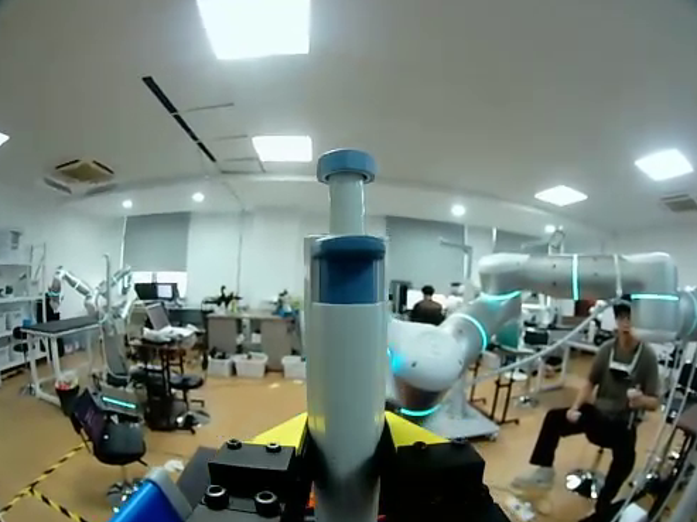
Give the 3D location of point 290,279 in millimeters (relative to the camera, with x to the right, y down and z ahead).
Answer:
(-1020, 316, 5236)

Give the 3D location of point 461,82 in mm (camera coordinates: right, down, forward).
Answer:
(786, -1290, 1752)

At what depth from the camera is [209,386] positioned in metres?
2.902

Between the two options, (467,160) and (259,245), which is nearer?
(467,160)

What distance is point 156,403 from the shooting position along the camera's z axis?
207.6 cm

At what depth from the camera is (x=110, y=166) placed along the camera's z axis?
8.949ft

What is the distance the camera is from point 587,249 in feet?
16.313

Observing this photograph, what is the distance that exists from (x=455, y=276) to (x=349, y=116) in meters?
4.271

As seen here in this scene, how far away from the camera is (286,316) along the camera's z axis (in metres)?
3.928

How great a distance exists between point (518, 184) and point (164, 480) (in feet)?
14.174

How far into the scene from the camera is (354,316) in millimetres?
82

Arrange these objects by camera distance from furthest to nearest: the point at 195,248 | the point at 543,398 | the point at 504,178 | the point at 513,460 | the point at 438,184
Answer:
the point at 195,248
the point at 438,184
the point at 504,178
the point at 543,398
the point at 513,460

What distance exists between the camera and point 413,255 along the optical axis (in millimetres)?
5694

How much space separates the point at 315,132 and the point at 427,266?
3764mm

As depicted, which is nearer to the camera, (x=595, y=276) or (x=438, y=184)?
(x=595, y=276)

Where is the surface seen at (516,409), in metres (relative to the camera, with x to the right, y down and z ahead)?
(1.808, 1.504, 2.534)

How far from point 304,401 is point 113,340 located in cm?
201.2

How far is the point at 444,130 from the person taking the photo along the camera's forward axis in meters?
2.508

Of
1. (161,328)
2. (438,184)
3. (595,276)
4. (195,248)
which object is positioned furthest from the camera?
(195,248)

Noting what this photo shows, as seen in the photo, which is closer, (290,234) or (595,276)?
(595,276)

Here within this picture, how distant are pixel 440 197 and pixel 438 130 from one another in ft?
6.016

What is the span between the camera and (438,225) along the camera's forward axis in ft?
19.073

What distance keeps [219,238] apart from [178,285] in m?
1.189
